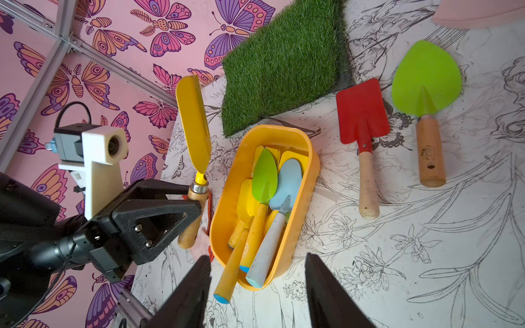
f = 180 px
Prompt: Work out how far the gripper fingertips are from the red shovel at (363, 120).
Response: Close to 278 mm.

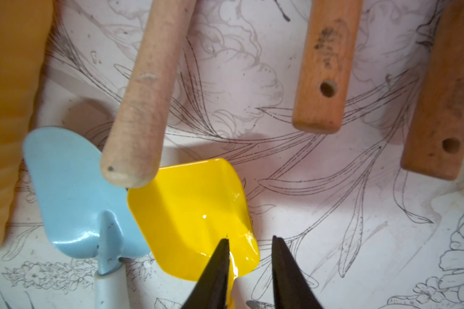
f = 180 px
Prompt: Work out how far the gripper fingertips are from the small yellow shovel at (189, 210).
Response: Close to 51 mm.

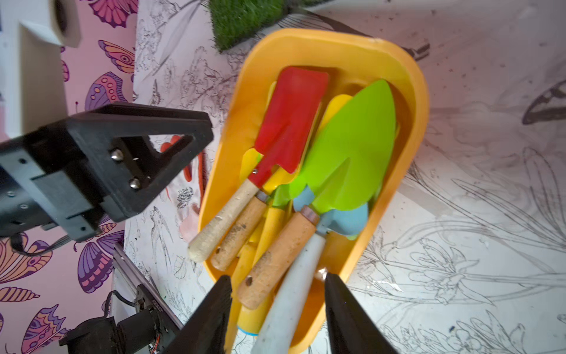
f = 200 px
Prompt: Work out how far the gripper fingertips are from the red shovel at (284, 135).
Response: Close to 128 mm.

